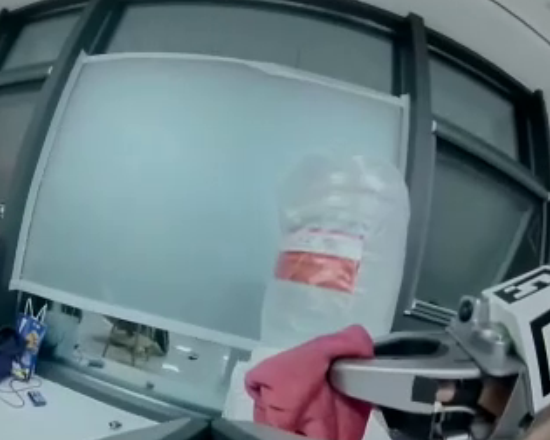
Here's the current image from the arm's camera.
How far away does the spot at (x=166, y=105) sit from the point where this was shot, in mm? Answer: 1128 mm
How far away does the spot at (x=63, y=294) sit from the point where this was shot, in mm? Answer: 891 mm
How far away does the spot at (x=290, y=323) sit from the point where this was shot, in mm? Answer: 447 mm
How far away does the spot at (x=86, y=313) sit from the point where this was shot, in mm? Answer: 936 mm
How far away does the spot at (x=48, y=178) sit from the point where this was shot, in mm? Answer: 996 mm
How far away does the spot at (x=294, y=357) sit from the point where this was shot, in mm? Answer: 188 mm
